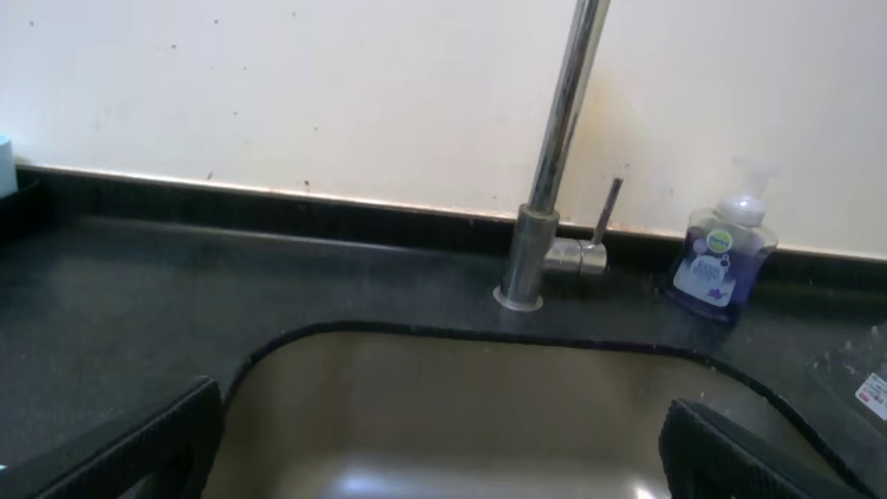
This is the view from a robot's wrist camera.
(1) Checking: how far is the soap bottle at (x=728, y=248) from my camera right now?
Solution: 42.5 cm
(2) Please say if the faucet is on the left or right of the tool.
Solution: right
(3) How far do I shift left or right to line up with the soap bottle at (x=728, y=248)?
Solution: right by 26.4 cm
(4) Along the tool's pointing axis, how far past the tip is the faucet?
Solution: 28.0 cm
